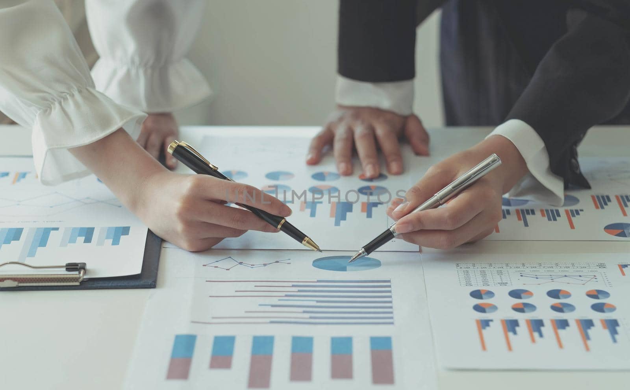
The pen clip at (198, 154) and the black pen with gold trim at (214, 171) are 1.7 centimetres apart.
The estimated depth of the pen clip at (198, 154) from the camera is 69.9 centimetres.
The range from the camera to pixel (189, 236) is 68.5 centimetres.
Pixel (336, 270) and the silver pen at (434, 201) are 8.9 centimetres apart.
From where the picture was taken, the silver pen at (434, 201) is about 68.7 centimetres away.
